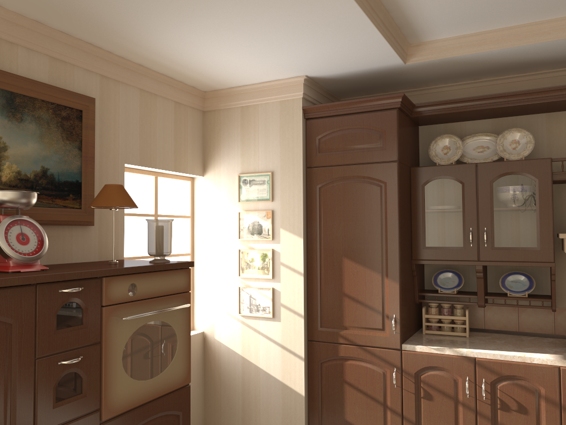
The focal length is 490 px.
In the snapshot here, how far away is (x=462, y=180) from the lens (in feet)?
9.99

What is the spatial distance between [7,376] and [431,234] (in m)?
2.41

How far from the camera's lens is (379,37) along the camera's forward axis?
2.54 meters

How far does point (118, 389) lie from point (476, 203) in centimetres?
224

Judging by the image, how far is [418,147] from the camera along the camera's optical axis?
3.45m

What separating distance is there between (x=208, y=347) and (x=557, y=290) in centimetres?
232

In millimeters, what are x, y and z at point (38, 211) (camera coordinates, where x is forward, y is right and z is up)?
(2318, -1151, 5)

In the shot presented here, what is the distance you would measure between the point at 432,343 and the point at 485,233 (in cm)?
73

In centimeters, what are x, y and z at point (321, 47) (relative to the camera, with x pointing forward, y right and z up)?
(268, 21, 90)

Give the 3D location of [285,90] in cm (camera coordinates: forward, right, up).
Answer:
(324, 2, 80)

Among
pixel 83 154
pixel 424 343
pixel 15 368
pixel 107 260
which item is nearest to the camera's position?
pixel 15 368

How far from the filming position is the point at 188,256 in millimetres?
3541

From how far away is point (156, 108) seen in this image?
10.2 ft

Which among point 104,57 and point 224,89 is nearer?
point 104,57

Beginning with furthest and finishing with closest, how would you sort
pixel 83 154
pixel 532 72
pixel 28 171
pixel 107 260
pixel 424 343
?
pixel 532 72 > pixel 424 343 > pixel 107 260 > pixel 83 154 > pixel 28 171

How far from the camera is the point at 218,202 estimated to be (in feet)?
11.4

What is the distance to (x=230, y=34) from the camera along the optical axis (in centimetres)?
250

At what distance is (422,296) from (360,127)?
123cm

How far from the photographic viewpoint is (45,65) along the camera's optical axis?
2.41 m

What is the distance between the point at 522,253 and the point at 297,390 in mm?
1606

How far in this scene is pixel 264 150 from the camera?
3.32 m

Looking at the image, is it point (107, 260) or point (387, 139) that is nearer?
point (107, 260)
